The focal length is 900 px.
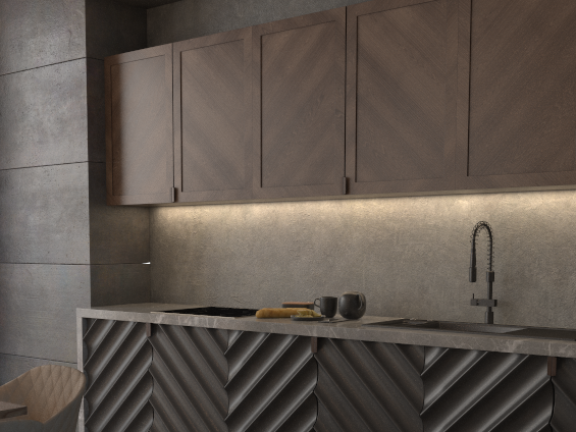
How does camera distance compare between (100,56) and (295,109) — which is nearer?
(295,109)

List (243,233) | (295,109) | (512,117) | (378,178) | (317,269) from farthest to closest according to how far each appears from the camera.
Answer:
(243,233), (317,269), (295,109), (378,178), (512,117)

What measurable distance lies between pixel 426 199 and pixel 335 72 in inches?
29.3

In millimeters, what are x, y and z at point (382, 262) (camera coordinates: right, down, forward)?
(476, 237, 4598)

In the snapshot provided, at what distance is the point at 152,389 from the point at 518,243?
205cm

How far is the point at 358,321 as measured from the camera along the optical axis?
14.2 feet

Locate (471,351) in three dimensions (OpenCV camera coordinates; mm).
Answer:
(742, 548, 3679)

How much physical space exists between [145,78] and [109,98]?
1.02 ft

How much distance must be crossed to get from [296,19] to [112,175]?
1.51 metres

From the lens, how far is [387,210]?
15.0 ft

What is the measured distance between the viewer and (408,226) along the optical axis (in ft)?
14.8

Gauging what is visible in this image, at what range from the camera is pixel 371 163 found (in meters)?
4.25

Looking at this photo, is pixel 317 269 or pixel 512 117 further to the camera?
pixel 317 269

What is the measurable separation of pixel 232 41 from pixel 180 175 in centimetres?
77

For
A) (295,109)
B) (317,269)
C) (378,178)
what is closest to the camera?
(378,178)

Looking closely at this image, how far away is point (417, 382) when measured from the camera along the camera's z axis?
3.82 m

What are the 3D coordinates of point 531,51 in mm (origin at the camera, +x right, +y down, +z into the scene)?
(968, -647, 3806)

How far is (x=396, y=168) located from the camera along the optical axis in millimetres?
4166

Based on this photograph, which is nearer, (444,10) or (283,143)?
(444,10)

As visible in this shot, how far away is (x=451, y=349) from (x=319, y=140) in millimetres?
1271

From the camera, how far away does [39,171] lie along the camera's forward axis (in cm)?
554

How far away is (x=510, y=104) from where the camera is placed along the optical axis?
3.85m

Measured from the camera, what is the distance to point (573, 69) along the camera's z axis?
370cm
